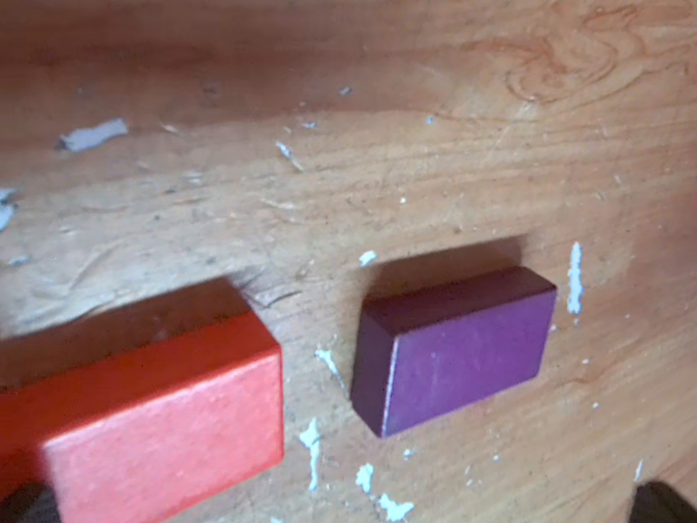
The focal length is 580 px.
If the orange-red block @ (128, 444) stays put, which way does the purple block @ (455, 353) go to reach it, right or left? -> left
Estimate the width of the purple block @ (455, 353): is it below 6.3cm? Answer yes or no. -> yes
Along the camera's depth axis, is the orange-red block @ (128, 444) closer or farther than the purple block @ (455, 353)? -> closer
